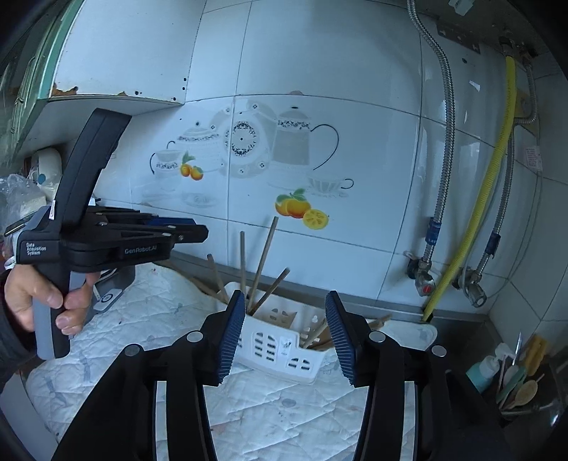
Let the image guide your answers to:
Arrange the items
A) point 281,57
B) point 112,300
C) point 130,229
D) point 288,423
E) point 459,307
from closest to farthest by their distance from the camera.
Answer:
point 130,229 < point 288,423 < point 281,57 < point 459,307 < point 112,300

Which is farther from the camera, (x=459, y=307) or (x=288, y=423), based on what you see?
(x=459, y=307)

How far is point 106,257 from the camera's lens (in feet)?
0.33

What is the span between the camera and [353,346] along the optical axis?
0.08m

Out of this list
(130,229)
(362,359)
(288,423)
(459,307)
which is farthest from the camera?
(459,307)

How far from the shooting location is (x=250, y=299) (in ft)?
1.22

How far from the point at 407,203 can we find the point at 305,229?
0.630 feet

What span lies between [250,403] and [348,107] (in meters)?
0.52

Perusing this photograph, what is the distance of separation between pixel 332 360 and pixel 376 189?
0.34 m

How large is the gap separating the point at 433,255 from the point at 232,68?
527 mm

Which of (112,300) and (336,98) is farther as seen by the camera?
(112,300)

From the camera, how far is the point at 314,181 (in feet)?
1.19

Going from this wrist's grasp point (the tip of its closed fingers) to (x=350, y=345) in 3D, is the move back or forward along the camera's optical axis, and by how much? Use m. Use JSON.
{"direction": "back", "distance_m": 0.049}

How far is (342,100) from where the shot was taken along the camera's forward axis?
297 millimetres

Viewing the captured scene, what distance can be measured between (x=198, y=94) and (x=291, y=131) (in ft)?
0.72

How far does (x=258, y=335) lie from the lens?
1.043 feet

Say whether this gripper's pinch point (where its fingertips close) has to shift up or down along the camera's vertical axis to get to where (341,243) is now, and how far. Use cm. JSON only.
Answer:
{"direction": "up", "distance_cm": 3.3}

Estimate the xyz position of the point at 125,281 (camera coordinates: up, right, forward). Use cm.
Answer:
(-12.4, -49.0, 54.5)

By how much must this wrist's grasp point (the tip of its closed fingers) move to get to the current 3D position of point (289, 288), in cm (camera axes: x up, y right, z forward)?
(-6.0, 1.2, 30.8)

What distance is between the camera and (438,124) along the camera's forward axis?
0.26 metres

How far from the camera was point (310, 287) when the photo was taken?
444 mm

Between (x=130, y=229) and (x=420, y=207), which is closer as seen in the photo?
(x=130, y=229)

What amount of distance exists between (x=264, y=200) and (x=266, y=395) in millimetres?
356

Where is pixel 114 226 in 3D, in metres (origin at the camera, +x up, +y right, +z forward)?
(0.010, -0.112, 0.113)

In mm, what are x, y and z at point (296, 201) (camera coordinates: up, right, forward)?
(71, 24, 386)

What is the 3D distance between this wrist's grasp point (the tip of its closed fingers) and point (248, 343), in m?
0.26

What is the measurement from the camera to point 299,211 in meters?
0.39
